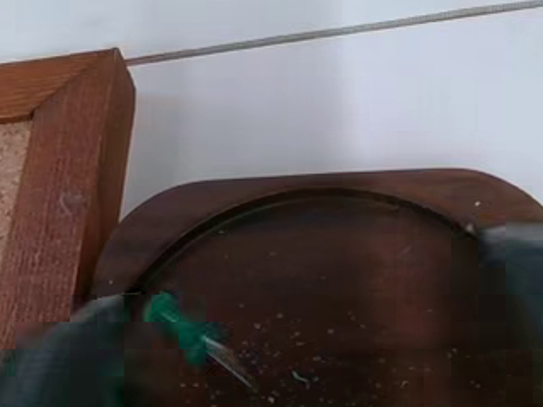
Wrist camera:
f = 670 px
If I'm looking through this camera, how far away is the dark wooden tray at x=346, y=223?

Roughly 13.9 cm.

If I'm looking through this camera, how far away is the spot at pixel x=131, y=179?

Roughly 16.0 cm.

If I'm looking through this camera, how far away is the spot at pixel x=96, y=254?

Roughly 14.3 cm.

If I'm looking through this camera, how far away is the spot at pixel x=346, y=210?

Roughly 14.1 cm.

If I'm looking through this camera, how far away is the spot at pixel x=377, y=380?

Roughly 12.0 cm.

